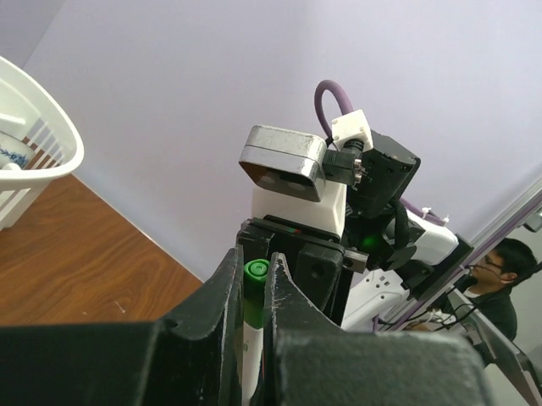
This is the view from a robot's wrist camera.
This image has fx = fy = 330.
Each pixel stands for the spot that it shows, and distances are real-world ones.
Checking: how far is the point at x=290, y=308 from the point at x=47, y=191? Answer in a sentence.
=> Taking depth into account, the point at x=290, y=308 and the point at x=47, y=191 are 689 mm apart.
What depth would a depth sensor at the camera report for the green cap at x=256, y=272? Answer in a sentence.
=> From the viewpoint of this photo, the green cap at x=256, y=272 is 124 mm away.
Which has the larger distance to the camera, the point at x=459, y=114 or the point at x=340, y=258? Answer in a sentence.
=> Out of the point at x=459, y=114 and the point at x=340, y=258, the one further from the camera is the point at x=459, y=114.
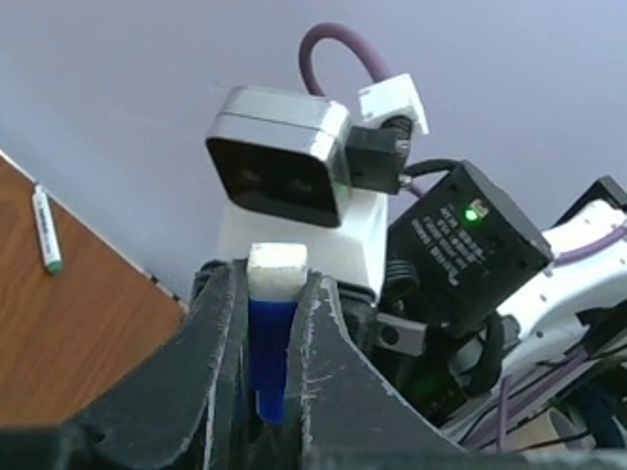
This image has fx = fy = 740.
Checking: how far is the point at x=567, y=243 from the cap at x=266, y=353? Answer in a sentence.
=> Taking depth into account, the point at x=567, y=243 and the cap at x=266, y=353 are 382 mm apart.
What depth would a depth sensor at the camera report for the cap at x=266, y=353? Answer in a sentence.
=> From the viewpoint of this photo, the cap at x=266, y=353 is 136 mm away.
